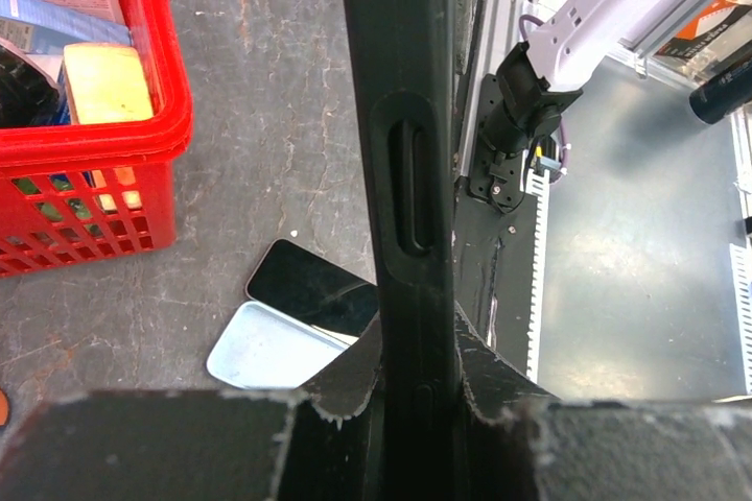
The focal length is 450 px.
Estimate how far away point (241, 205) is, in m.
0.464
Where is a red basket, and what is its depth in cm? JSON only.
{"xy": [54, 221], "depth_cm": 29.4}
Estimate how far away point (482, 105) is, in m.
0.607
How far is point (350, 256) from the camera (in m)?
0.487
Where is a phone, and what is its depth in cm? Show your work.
Location: (297, 284)
Edge pixels: (300, 321), (329, 262)
Apparent size = √((329 - 300)² + (321 - 262)²) = 66 px
Actual size ≈ 6.7 cm
Depth = focal length · actual size / apparent size = 450 · 6.7 / 66 = 45.7 cm
